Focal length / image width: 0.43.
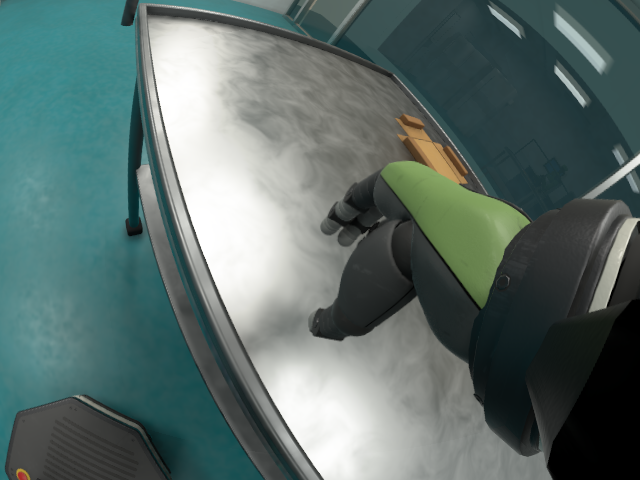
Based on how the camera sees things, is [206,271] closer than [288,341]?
Yes

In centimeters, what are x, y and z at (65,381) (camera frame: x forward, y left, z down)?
(55.5, 87.1, 48.5)

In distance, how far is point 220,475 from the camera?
68.9 cm

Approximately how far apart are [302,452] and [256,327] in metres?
0.111

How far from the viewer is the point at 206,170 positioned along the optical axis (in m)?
0.269

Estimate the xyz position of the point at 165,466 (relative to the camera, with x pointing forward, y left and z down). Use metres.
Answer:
(0.553, 0.486, 0.713)

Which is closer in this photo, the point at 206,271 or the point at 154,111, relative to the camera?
the point at 206,271

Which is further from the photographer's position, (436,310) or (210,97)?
(210,97)

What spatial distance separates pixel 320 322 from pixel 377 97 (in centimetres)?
74.4

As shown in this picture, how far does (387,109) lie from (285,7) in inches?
185.69

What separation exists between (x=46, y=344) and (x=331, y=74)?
1.268 meters

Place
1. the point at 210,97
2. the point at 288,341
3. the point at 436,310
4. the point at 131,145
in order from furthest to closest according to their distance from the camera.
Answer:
the point at 131,145 → the point at 210,97 → the point at 288,341 → the point at 436,310

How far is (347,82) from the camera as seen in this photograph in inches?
25.18

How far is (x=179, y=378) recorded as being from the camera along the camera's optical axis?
0.814m

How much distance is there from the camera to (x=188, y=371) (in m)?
0.846

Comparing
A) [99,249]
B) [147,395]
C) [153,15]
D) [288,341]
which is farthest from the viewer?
[99,249]

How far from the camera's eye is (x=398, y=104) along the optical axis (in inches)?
31.21

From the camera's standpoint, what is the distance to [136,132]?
572 millimetres

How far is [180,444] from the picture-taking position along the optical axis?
68.5 cm

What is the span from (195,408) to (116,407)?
296mm

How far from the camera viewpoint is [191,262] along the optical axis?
0.192 m

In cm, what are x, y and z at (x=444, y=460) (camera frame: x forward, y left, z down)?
(24.4, -15.9, 28.1)

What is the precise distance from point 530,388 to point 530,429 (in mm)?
23
